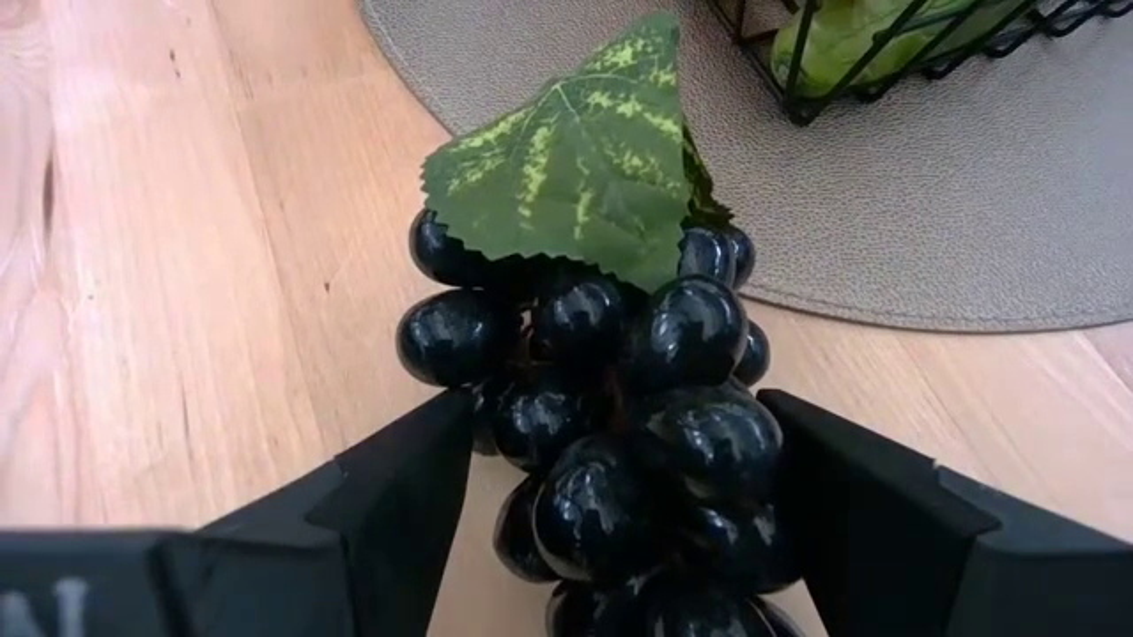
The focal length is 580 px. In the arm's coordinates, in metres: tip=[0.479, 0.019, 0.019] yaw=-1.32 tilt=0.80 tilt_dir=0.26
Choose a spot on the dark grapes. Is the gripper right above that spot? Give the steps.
Dark grapes: at (631, 416)
Spot straight below the gripper: (620, 414)
Error right in the image ≈ -0.001 m
Error up in the image ≈ -0.007 m
Image right, in the arm's axes = (cos(yaw), sin(yaw)) = (cos(-1.32), sin(-1.32)) = (0.248, -0.969)
Image up, in the arm's axes = (-sin(yaw), cos(yaw)) = (0.969, 0.248)
Move = error right × image right + error up × image up = -0.001 × (0.248, -0.969) + (-0.007) × (0.969, 0.248) = (-0.007, -0.001) m
Goal = tip + move = (0.479, 0.019) + (-0.007, -0.001) = (0.472, 0.018) m
Distance to move = √((-0.007)² + (-0.001)²) = 0.007 m
Lined up (within 0.02 m)? 0.007 < 0.02, so yes
